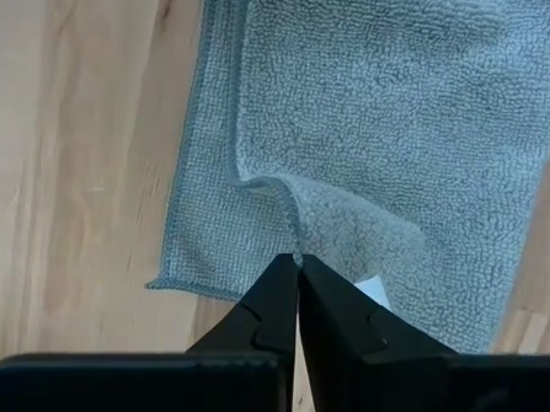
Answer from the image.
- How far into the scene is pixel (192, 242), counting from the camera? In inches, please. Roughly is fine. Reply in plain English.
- The estimated depth of pixel (192, 242) from the camera is 7 in.
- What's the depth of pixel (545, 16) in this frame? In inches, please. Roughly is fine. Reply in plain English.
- In camera coordinates, pixel (545, 16) has a depth of 7 in.
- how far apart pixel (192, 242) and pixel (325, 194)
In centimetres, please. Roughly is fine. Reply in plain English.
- The 3D distance between pixel (192, 242) and pixel (325, 194) comes to 6 cm.
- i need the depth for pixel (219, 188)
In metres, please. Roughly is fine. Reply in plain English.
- The camera sees pixel (219, 188) at a depth of 0.17 m.
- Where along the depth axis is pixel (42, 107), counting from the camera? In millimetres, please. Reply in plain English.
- The camera sees pixel (42, 107) at a depth of 163 mm.
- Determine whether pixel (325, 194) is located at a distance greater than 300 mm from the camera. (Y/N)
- N
